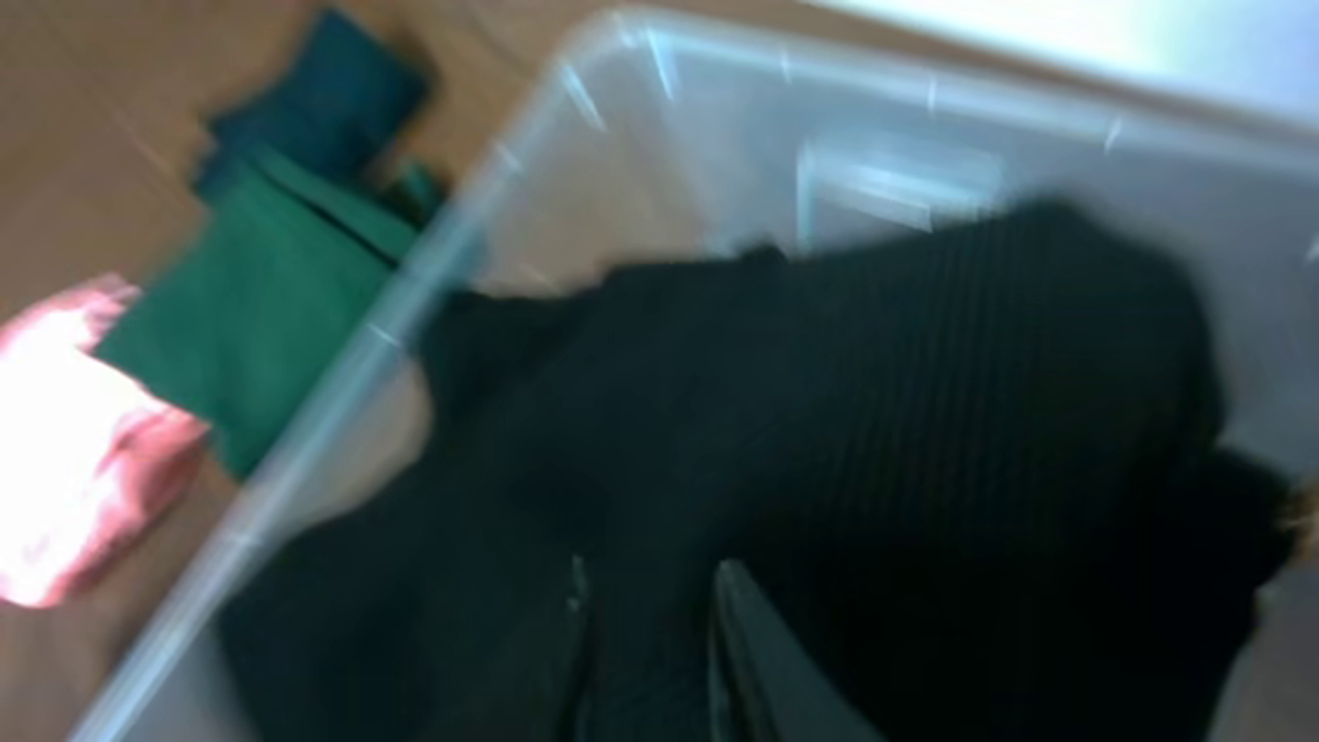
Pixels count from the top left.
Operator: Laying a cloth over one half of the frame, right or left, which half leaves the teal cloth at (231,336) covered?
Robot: left
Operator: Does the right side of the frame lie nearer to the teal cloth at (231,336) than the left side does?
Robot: no
